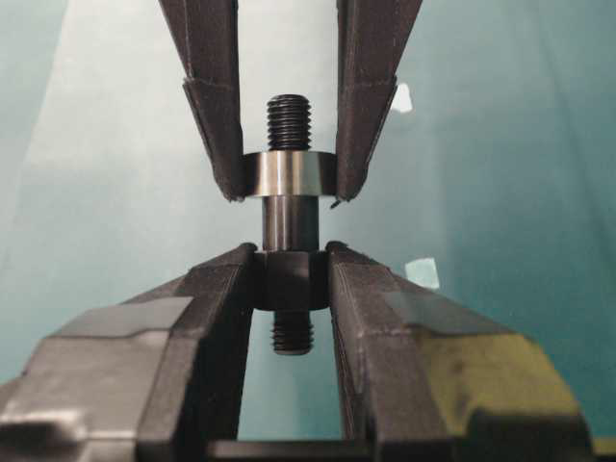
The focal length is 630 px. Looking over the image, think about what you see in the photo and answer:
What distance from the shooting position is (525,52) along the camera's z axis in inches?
9.89

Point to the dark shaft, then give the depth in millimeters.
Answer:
(290, 219), 159 millimeters

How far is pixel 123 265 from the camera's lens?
0.782ft

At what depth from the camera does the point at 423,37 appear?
0.871ft

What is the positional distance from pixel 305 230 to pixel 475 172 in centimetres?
9.6

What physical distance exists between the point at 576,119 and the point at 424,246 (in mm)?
77

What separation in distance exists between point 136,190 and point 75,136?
4.6 centimetres

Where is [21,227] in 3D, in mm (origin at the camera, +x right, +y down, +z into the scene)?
(-115, -5, 255)

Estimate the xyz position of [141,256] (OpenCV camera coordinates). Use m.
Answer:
(-0.062, 0.006, 0.239)

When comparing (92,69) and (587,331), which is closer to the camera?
(587,331)

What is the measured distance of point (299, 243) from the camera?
15.9cm

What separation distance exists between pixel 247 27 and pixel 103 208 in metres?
0.103

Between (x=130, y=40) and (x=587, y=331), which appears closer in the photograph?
(x=587, y=331)

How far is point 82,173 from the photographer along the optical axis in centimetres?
26.5

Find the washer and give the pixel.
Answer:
[287, 173]

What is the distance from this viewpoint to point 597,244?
0.681ft

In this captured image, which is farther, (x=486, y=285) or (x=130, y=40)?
(x=130, y=40)

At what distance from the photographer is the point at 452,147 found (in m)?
0.236

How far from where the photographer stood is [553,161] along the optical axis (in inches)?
8.89
